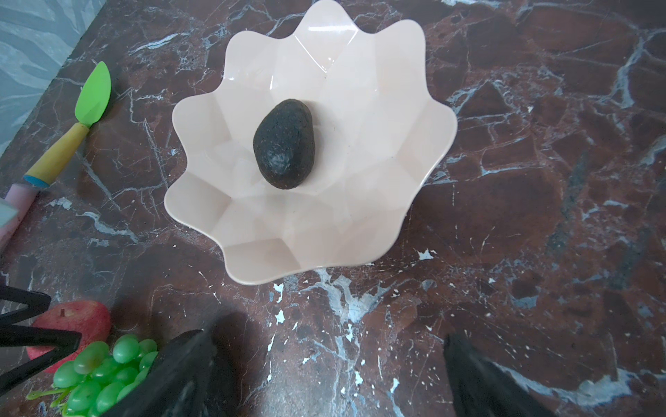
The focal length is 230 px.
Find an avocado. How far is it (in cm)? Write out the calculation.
Position in the image: (283, 144)
Endpoints: (280, 103), (288, 189)
Span in the image = √((288 − 280)² + (189 − 103)²) = 86 px
Physical span ≈ 7.9 cm
Distance = focal length × physical span / span in the image = 230 × 7.9 / 86 = 21.1 cm
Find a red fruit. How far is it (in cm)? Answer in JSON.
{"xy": [84, 317], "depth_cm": 23.0}
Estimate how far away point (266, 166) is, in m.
0.210
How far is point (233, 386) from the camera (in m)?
0.194
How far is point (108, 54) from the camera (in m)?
0.428
